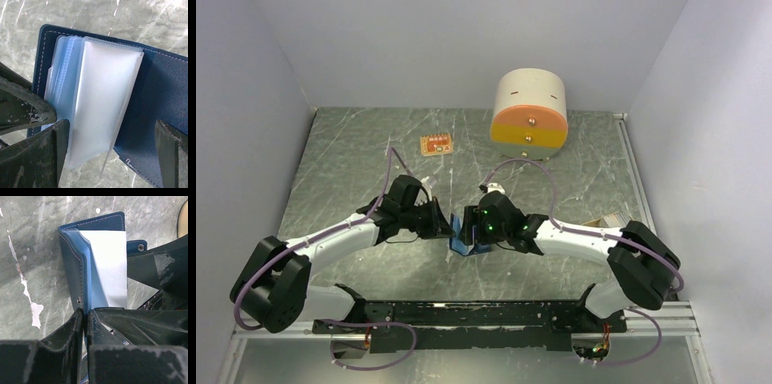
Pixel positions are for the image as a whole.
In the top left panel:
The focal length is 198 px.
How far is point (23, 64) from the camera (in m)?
0.267
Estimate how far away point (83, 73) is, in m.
0.125
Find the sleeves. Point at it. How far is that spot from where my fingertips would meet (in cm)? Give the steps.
Where the fingertips would meet: pixel (112, 125), depth ≈ 14.9 cm
Sleeves: pixel (104, 91), depth ≈ 13.6 cm
Ahead = object depth - fingertip depth = 13.6 - 14.9 = -1.3 cm
Right of the fingertips ≈ -0.4 cm
Down from the fingertips ≈ -2.4 cm
Straight-line distance = sqrt(ahead^2 + right^2 + down^2) = sqrt((-1.3)^2 + (-0.4)^2 + (-2.4)^2) = 2.8 cm
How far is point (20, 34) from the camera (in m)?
0.260
